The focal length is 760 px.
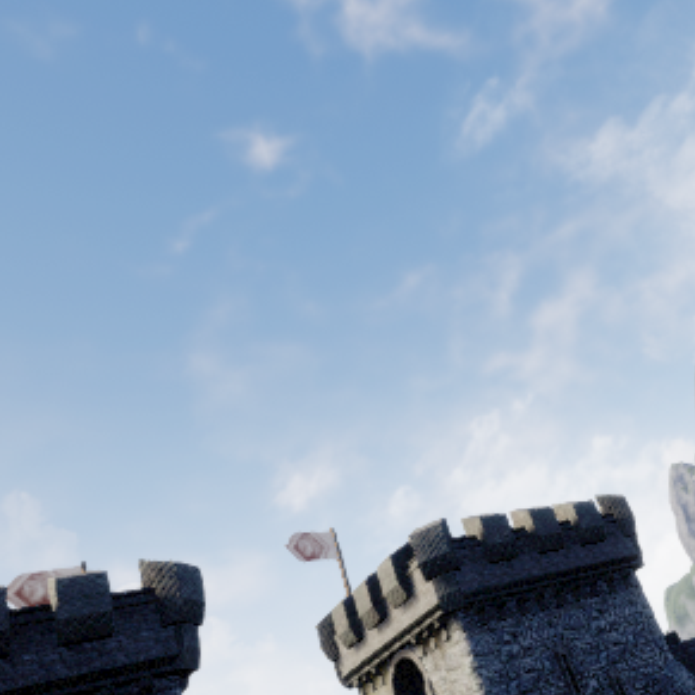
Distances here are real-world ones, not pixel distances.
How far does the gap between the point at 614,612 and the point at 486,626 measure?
6608 mm

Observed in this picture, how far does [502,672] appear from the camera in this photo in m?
27.1

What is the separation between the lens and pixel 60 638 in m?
22.4

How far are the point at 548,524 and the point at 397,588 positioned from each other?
6737 mm

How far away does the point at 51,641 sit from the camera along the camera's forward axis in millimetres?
22600

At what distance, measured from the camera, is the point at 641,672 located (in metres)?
29.2

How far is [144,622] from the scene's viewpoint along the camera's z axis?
23688 millimetres

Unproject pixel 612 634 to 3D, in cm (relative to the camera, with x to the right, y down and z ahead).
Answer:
(1111, 1197, 2978)

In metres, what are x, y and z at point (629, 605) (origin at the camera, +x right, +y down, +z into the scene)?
(12.30, 11.24, 30.97)

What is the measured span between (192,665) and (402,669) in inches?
463

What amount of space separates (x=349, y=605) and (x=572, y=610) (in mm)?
9984

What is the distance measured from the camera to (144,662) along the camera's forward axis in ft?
75.4

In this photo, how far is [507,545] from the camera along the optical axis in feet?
96.5

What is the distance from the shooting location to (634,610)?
1217 inches

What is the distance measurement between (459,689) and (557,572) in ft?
20.1

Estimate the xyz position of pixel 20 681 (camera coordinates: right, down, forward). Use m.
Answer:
(-8.32, 8.92, 21.77)

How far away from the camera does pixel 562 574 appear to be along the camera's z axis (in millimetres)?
30152

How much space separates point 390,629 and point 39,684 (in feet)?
45.9
